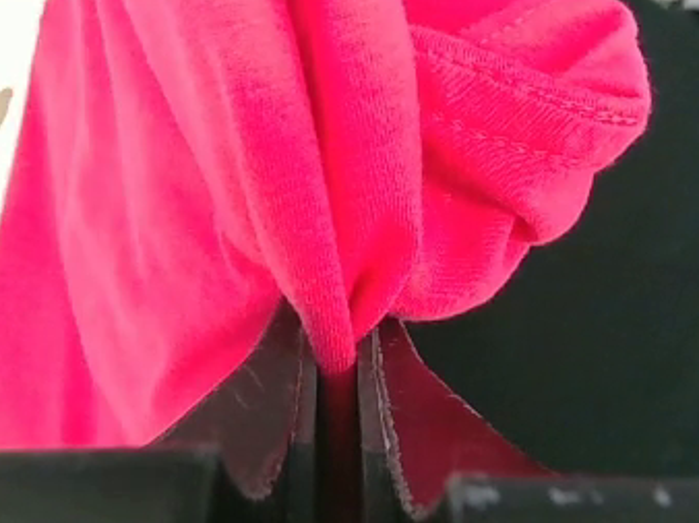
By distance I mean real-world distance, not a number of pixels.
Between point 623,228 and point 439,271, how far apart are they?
22.3cm

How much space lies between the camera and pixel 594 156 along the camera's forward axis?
131 mm

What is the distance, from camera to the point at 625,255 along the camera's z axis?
0.336 meters

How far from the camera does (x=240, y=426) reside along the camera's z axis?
8.5 centimetres

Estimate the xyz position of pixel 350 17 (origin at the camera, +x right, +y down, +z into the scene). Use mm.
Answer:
(0, -35, 115)

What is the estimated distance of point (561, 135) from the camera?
0.128 m

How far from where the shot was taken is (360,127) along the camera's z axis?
0.377 ft

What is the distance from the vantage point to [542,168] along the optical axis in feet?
0.431

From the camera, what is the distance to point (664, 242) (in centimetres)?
34.3

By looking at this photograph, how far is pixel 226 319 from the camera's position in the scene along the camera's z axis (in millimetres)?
139

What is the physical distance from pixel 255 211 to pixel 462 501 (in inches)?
3.26

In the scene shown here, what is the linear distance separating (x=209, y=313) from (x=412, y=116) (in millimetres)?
52

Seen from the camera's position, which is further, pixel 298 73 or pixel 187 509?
pixel 298 73

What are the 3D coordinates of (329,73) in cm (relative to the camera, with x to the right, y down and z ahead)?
(-0.3, -2.7, 11.6)

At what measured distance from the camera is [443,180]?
0.134 meters

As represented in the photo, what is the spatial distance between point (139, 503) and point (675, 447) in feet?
1.089

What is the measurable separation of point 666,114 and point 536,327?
108mm

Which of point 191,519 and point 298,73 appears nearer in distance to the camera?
point 191,519

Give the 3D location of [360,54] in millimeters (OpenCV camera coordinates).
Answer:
(2, -30, 114)

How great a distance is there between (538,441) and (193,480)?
292 mm
